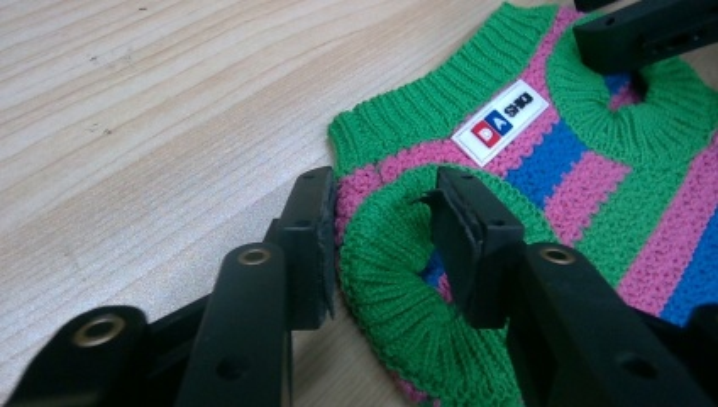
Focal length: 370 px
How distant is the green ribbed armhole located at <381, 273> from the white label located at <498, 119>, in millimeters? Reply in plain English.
About 70 mm.
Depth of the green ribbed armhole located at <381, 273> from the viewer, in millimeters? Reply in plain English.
The camera is 91 mm from the green ribbed armhole located at <381, 273>.
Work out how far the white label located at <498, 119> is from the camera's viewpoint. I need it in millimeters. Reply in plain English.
124 mm or so.
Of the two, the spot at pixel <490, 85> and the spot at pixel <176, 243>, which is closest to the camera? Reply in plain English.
The spot at pixel <176, 243>, by the look of it.
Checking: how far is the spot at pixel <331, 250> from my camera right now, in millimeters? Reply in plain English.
Somewhere near 86 mm.
